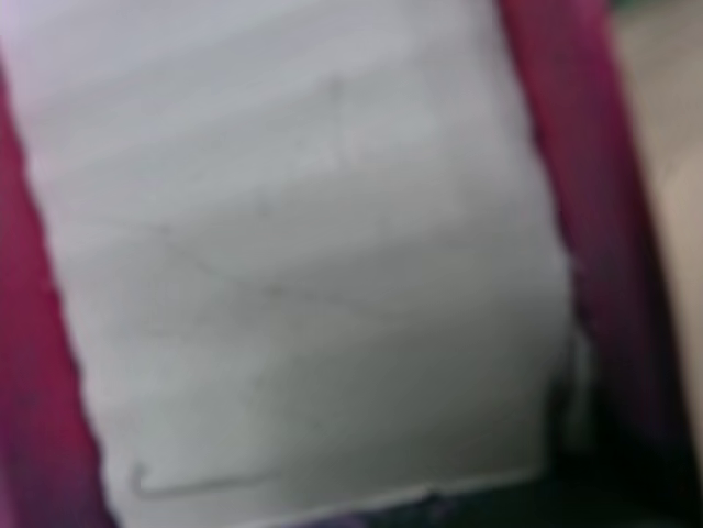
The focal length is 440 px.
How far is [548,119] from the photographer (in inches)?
6.06

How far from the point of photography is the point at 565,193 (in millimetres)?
154
